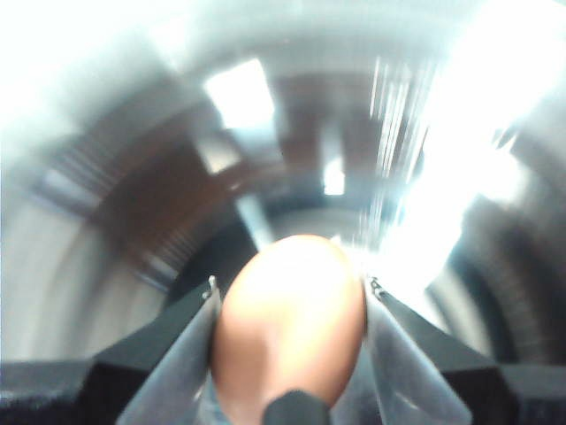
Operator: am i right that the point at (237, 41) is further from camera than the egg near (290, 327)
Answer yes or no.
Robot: Yes.
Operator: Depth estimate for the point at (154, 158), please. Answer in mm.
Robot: Around 175 mm.
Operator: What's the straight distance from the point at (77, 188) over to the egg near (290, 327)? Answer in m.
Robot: Around 0.109 m.
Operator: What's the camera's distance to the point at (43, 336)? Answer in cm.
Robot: Around 14.8 cm.
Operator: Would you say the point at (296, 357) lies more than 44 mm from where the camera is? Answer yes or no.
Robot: Yes.
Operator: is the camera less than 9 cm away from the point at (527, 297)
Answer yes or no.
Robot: No.
